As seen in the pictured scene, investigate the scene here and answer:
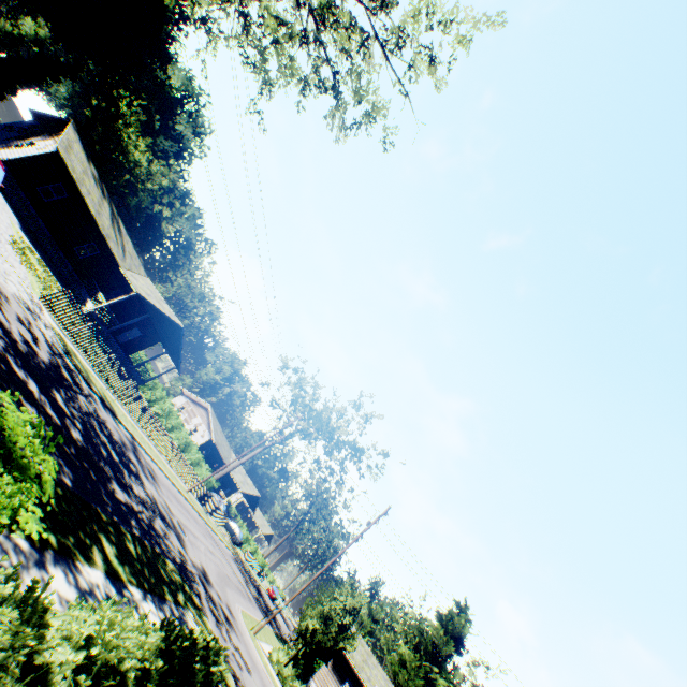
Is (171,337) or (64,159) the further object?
(171,337)

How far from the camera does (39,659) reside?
3537mm

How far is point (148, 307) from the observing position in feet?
102

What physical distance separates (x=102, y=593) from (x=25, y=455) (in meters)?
5.86

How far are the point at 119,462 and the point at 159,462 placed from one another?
35.1ft

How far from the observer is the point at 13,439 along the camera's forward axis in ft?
9.59

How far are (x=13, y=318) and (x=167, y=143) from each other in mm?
73583

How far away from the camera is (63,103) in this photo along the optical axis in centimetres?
7456

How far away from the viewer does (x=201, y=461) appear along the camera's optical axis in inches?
1448

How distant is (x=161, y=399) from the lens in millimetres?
41656

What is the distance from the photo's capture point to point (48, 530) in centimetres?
618

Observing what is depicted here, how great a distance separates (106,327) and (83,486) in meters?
25.1

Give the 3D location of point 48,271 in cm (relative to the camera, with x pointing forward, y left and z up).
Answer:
(2386, 2047, 503)

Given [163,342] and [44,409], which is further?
[163,342]

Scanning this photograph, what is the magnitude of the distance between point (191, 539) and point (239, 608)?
21.4 ft

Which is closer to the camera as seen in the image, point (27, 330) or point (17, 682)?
point (17, 682)

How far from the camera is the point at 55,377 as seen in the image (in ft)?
39.3

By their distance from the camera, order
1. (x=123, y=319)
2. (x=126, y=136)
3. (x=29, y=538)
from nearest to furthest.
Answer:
(x=29, y=538)
(x=123, y=319)
(x=126, y=136)

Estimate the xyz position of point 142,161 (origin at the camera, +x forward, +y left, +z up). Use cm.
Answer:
(5272, 3089, 2792)

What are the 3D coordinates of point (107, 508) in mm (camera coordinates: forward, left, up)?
(9953, 6827, -4774)

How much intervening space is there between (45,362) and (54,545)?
8.32 meters

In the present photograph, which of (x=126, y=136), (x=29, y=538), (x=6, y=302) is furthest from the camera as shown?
(x=126, y=136)

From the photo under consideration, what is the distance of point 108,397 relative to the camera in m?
18.9
